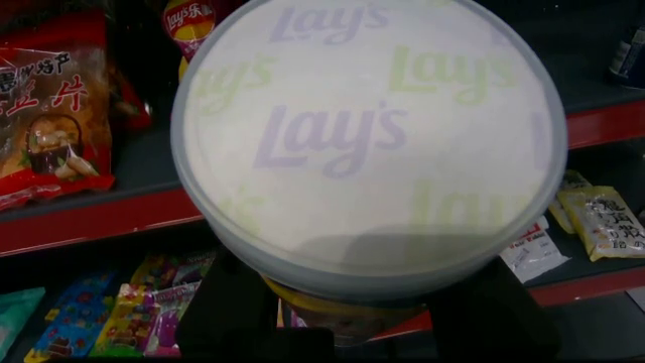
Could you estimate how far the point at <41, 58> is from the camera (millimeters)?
The depth is 428 millimeters.
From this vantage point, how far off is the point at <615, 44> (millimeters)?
I'd say 457 millimeters.
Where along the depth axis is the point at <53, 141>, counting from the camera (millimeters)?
390 millimeters from the camera.
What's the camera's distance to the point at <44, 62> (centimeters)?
42.7 centimeters.
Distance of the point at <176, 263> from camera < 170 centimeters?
Yes
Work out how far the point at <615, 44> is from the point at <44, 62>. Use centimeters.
~77.3 centimeters
